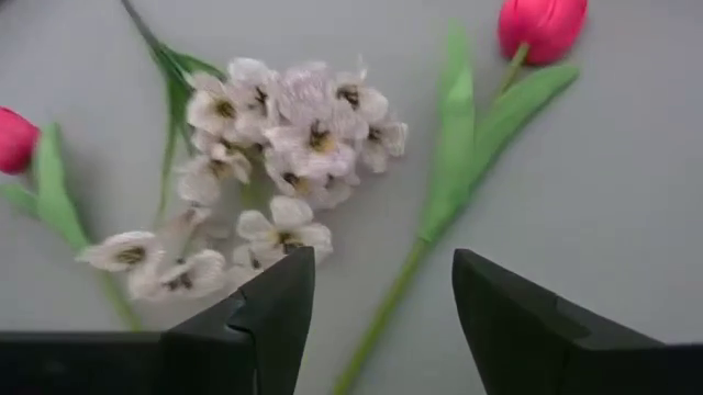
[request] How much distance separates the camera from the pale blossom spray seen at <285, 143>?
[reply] 131 mm
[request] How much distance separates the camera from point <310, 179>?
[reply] 138 mm
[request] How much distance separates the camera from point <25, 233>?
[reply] 202 mm
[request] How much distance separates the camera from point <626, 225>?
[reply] 124 mm
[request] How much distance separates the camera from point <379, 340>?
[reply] 129 mm
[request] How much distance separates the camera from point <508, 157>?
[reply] 146 mm
